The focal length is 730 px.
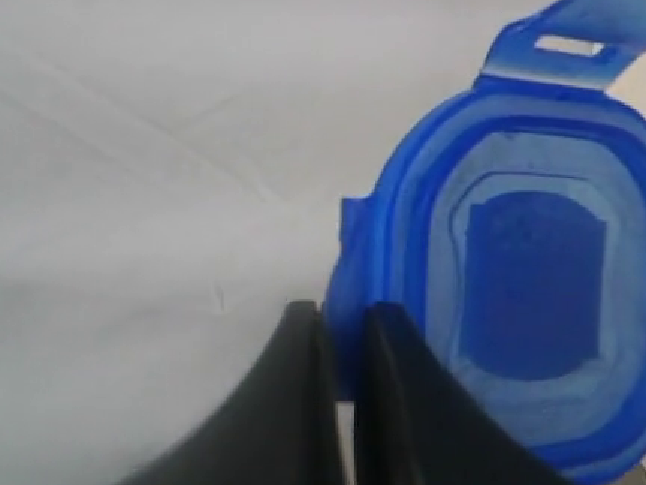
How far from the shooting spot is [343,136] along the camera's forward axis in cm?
53.3

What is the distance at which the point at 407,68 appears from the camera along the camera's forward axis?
0.530m

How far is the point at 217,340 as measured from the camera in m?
0.552

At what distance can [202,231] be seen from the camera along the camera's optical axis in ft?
1.744

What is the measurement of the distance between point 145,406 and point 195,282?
0.323ft

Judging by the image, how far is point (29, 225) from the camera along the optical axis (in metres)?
0.510

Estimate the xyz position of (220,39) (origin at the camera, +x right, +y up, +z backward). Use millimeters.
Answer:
(-70, 139, -503)

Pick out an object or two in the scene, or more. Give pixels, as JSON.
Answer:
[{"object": "blue lid", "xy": [555, 304]}]

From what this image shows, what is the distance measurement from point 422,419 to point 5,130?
18.64 inches

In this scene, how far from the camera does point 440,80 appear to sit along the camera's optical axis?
53.6 cm

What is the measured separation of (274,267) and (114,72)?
0.576 feet

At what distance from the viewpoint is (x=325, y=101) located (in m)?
0.525

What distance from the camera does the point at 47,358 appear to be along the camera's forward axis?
53.4 centimetres

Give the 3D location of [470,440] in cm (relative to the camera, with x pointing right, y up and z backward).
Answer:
(1.6, -2.1, -7.9)

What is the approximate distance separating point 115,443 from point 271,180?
222mm
